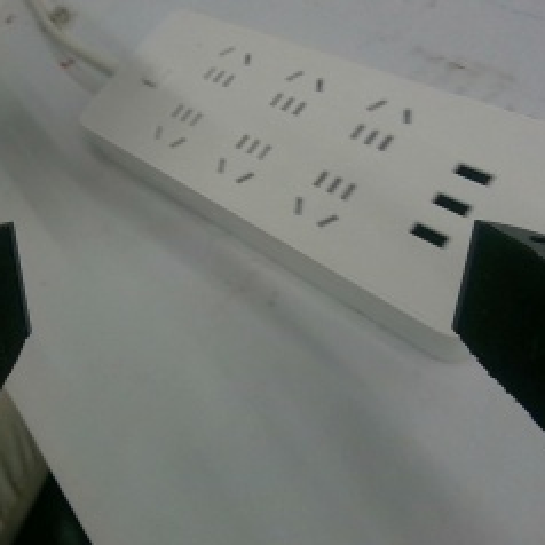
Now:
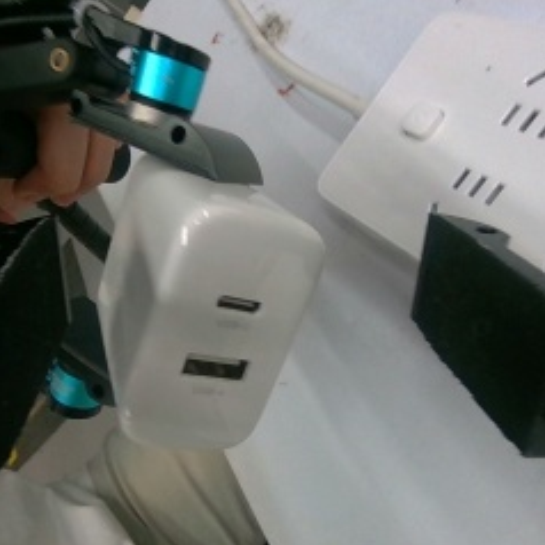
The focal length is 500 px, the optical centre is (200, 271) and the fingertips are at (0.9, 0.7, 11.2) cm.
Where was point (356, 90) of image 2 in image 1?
[116, 57]
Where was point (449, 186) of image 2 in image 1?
[169, 115]
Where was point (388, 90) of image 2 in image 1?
[135, 55]
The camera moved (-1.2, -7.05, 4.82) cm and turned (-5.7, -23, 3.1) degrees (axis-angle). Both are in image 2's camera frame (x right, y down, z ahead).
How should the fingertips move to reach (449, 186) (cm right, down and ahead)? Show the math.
In image 1: (169, 115)
Lens distortion: small
With the camera's turn undone = (169, 115) rotated by (5.7, 23, -3.1) degrees = (368, 44)
Disparity in y = 44 - 186 = -142 px
Pixels from centre = 44 - 271 = -227 px
Depth = (focal length * move down - pixels from centre * move ahead) / disparity = (500 * (-7.05) - (-227) * 4.82) / (-142) = (-3525 - (-1094.14)) / (-142) = -2430.86 / (-142) = 17.1 cm
Right of the camera = (x - centre x) * depth / focal length = (449 - 200) * 17.1 / 500 = 8.5 cm
Down from the camera = (y - centre y) * depth / focal length = (186 - 271) * 17.1 / 500 = -2.9 cm
Offset = (right, down, depth) - fingertips = (8.5, -2.9, 17.1) - (0.9, 0.7, 11.2) = (7.6, -3.6, 5.9) cm
Between the fingers? no
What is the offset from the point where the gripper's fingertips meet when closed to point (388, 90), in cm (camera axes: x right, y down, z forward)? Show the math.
In image 1: (135, 55)
Lens distortion: small
With the camera's turn undone = (135, 55) rotated by (5.7, 23, -3.1) degrees = (327, -15)
Disparity in y = -15 - 90 = -105 px
Pixels from centre = -15 - 271 = -286 px
Depth = (focal length * move down - pixels from centre * move ahead) / disparity = (500 * (-7.05) - (-286) * 4.82) / (-105) = (-3525 - (-1378.52)) / (-105) = -2146.48 / (-105) = 20.4 cm
Right of the camera = (x - centre x) * depth / focal length = (388 - 200) * 20.4 / 500 = 7.7 cm
Down from the camera = (y - centre y) * depth / focal length = (90 - 271) * 20.4 / 500 = -7.4 cm
Offset = (right, down, depth) - fingertips = (7.7, -7.4, 20.4) - (0.9, 0.7, 11.2) = (6.8, -8.1, 9.2) cm
Between the fingers? no
